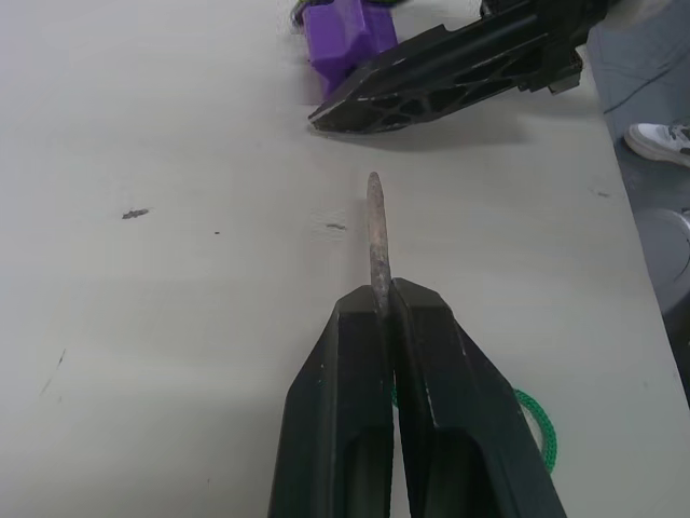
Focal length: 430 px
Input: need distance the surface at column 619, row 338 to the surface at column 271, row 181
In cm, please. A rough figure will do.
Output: ~11 centimetres
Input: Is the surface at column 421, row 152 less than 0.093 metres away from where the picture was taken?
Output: No
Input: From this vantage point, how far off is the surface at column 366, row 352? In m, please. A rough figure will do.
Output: ~0.07 metres
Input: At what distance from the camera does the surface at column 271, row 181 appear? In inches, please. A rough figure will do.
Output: ~5 inches
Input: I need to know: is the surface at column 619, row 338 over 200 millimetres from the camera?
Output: No
